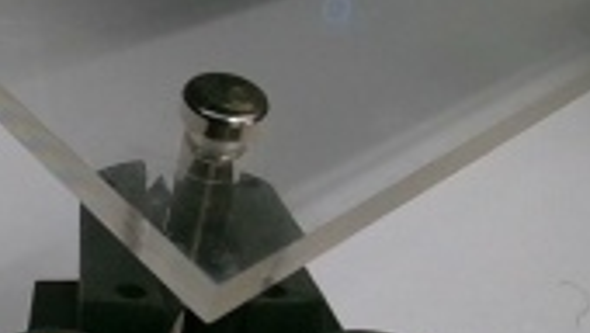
If you measured straight from the spot at pixel 303,310 to the metal-capped pin located at 223,123 with a ruler, what would you get? 23 millimeters
Say which is nearer to the lens: the spot at pixel 98,268 or the spot at pixel 522,206. the spot at pixel 98,268
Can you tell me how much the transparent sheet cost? I can't tell what the sheet cost just from looking at it.
What's the spatial distance between the spot at pixel 522,206 and the spot at pixel 203,175? 132 millimeters
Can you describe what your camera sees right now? I see the corner of a clear, transparent sheet pointing toward the bottom of the view, with a shiny metal piece with a rounded cap standing at it. A dark, angular block sits beneath the corner. The background is a plain pale grey surface.
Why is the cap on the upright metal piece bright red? The cap isn't red; it's a shiny silvery metal with dark reflections.
